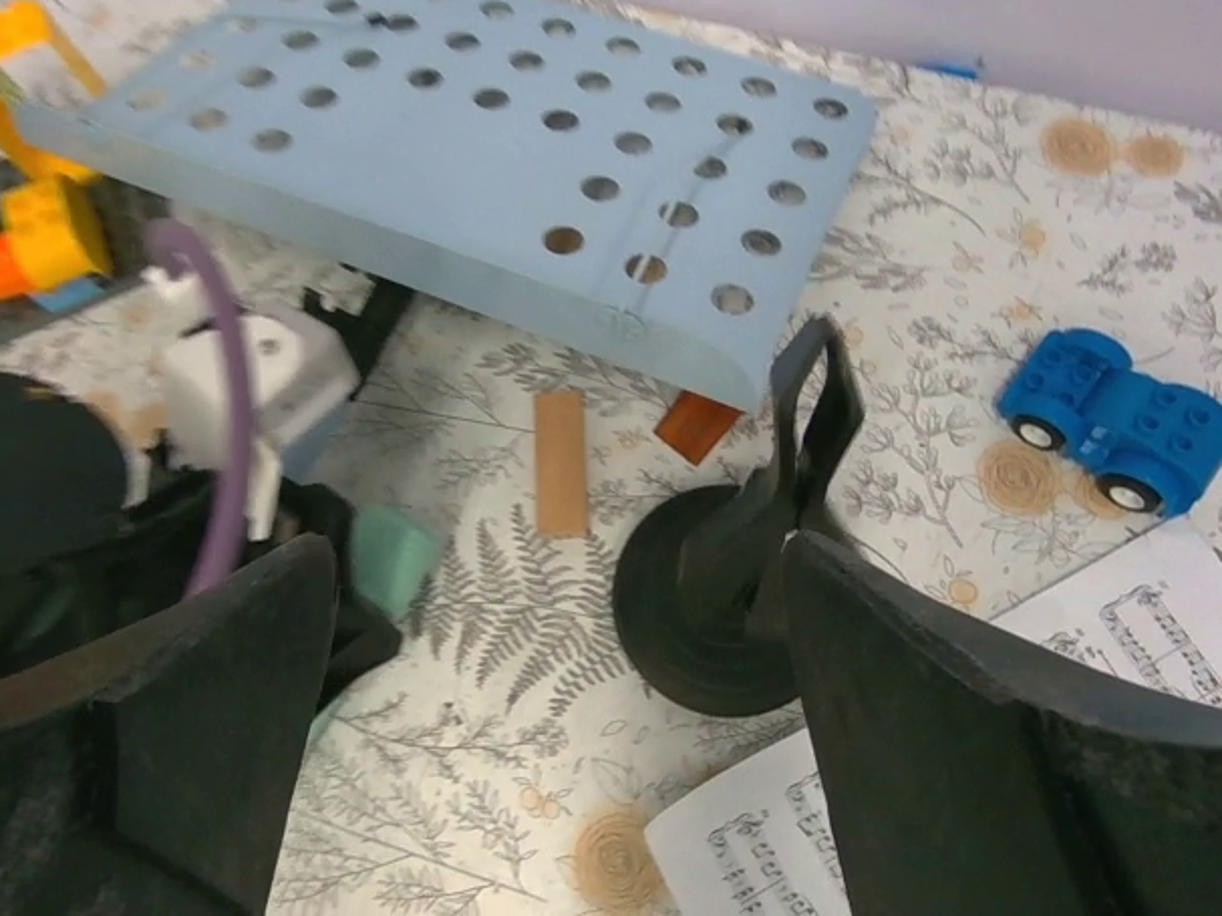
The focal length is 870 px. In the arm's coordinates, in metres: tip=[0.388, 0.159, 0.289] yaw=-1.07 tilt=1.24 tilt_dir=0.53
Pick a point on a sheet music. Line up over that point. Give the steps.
Sheet music: pixel (1154, 619)
Where the gripper would land: (627, 693)
Error right in the picture ≈ 0.244 m
Error up in the picture ≈ 0.029 m
Picture right, in the arm's axes = (cos(yaw), sin(yaw)) = (cos(-1.07), sin(-1.07)) = (0.480, -0.877)
Picture up, in the arm's axes = (-sin(yaw), cos(yaw)) = (0.877, 0.480)
Move = error right × picture right + error up × picture up = 0.244 × (0.480, -0.877) + 0.029 × (0.877, 0.480) = (0.143, -0.200) m
Target = tip + move = (0.388, 0.159) + (0.143, -0.200) = (0.531, -0.041) m
Distance to move = √(0.143² + (-0.200)²) = 0.246 m
Lined up to begin with (within 0.02 m)? 0.246 ≥ 0.02, so no
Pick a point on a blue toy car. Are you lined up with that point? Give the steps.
Blue toy car: pixel (1138, 427)
Where the gripper would land: (627, 693)
Error right in the picture ≈ 0.237 m
Error up in the picture ≈ 0.108 m
Picture right, in the arm's axes = (cos(yaw), sin(yaw)) = (cos(-1.07), sin(-1.07)) = (0.480, -0.877)
Picture up, in the arm's axes = (-sin(yaw), cos(yaw)) = (0.877, 0.480)
Move = error right × picture right + error up × picture up = 0.237 × (0.480, -0.877) + 0.108 × (0.877, 0.480) = (0.208, -0.156) m
Target = tip + move = (0.388, 0.159) + (0.208, -0.156) = (0.596, 0.003) m
Distance to move = √(0.208² + (-0.156)²) = 0.260 m
Lined up (within 0.02 m)? 0.260 ≥ 0.02, so no
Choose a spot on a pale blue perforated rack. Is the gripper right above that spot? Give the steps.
Pale blue perforated rack: pixel (562, 166)
Where the gripper would land: (627, 693)
Error right in the picture ≈ -0.023 m
Error up in the picture ≈ 0.261 m
Picture right, in the arm's axes = (cos(yaw), sin(yaw)) = (cos(-1.07), sin(-1.07)) = (0.480, -0.877)
Picture up, in the arm's axes = (-sin(yaw), cos(yaw)) = (0.877, 0.480)
Move = error right × picture right + error up × picture up = -0.023 × (0.480, -0.877) + 0.261 × (0.877, 0.480) = (0.218, 0.145) m
Target = tip + move = (0.388, 0.159) + (0.218, 0.145) = (0.606, 0.304) m
Distance to move = √(0.218² + 0.145²) = 0.262 m
Lined up (within 0.02 m)? 0.262 ≥ 0.02, so no
